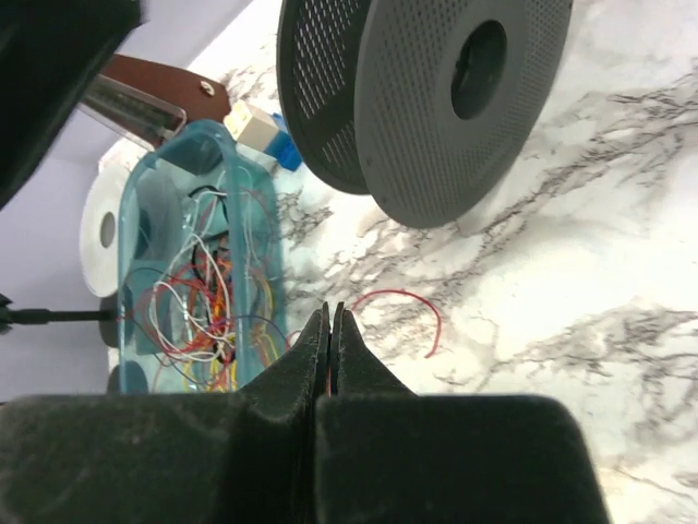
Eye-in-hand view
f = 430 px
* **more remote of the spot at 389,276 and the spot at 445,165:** The spot at 389,276.
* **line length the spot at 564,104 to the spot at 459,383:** 22.9 centimetres.
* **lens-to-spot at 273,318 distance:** 47.1 centimetres.
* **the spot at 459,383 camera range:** 34.9 centimetres.
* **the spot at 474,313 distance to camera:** 34.5 centimetres.
